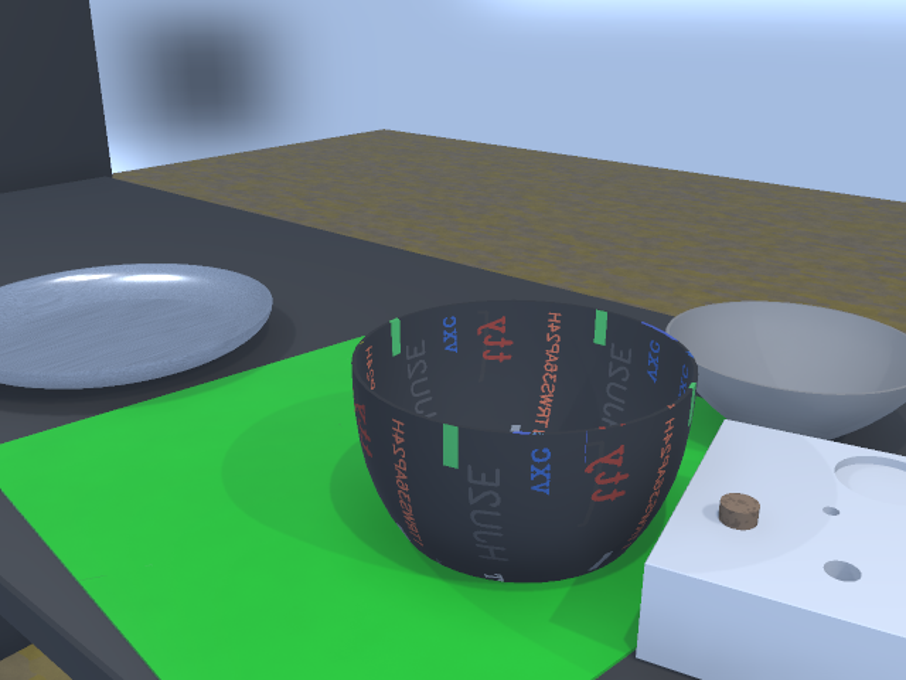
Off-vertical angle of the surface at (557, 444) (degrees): 0 deg
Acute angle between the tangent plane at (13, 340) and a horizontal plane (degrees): 0 deg
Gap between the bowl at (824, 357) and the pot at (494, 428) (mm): 44 millimeters
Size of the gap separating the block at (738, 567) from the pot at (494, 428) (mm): 8 millimeters
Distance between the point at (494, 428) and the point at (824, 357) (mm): 252 millimeters
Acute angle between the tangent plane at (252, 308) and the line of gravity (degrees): 57 deg
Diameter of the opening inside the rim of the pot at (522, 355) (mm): 177 millimeters
